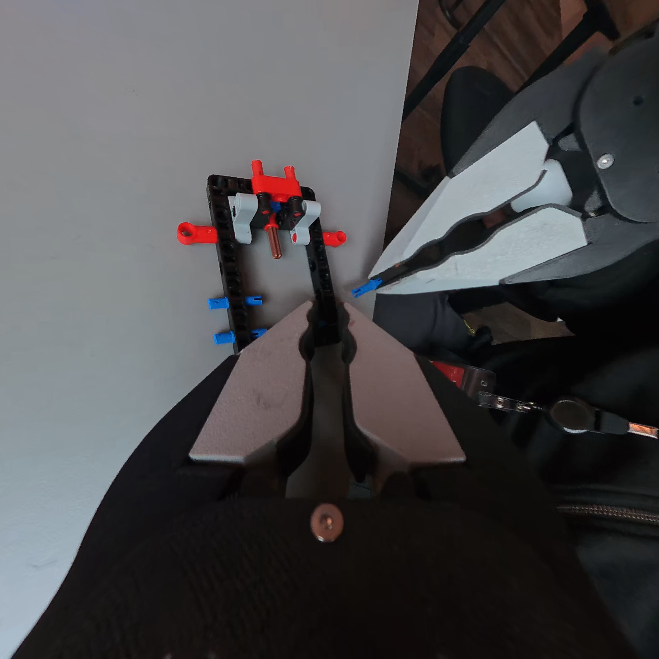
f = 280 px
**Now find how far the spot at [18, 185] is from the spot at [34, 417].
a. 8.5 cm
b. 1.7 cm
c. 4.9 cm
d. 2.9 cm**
a

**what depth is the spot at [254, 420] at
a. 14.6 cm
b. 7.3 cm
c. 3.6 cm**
b

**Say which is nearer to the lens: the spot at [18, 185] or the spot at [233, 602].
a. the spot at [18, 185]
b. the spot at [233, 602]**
b

